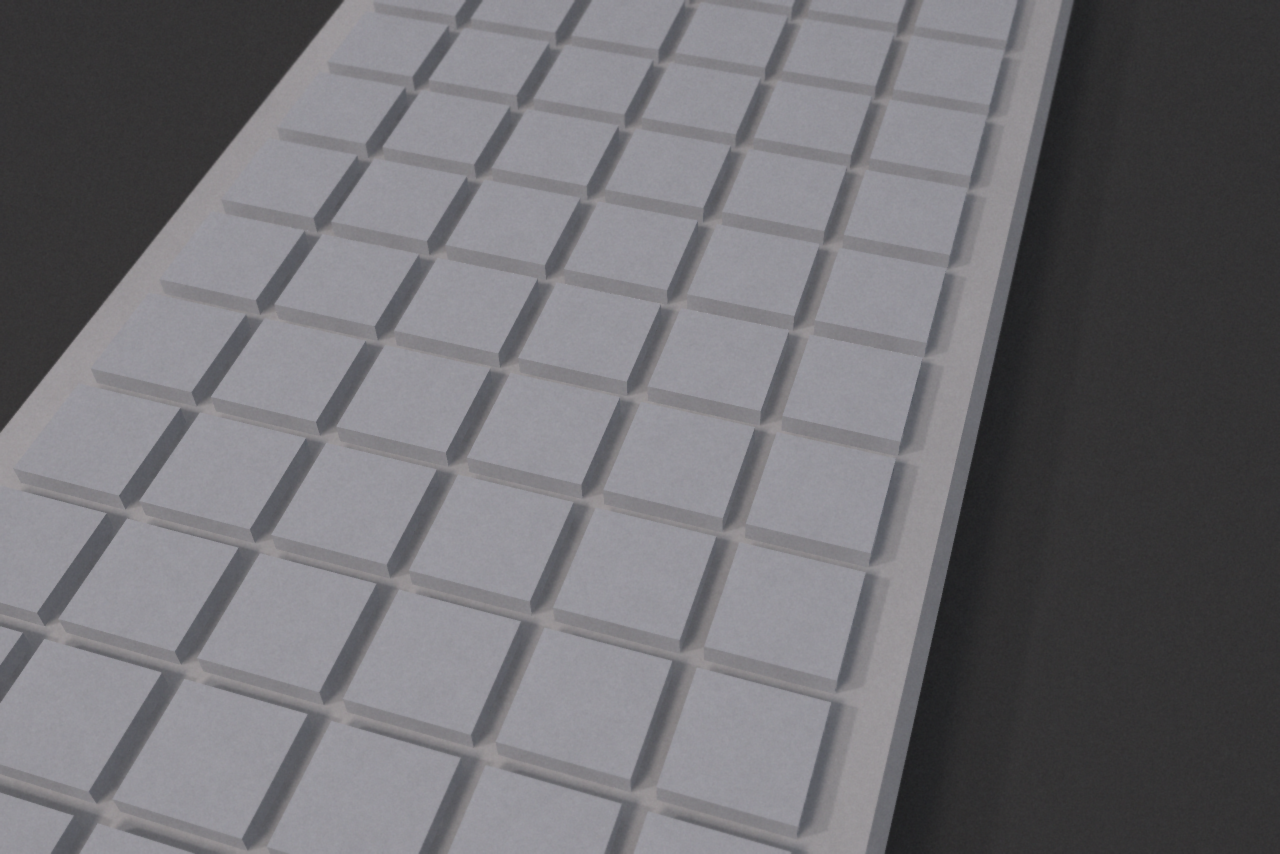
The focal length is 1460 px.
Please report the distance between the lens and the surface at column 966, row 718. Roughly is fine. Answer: ~185 mm
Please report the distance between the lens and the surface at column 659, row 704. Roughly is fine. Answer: ~169 mm
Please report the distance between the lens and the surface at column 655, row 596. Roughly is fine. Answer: ~177 mm
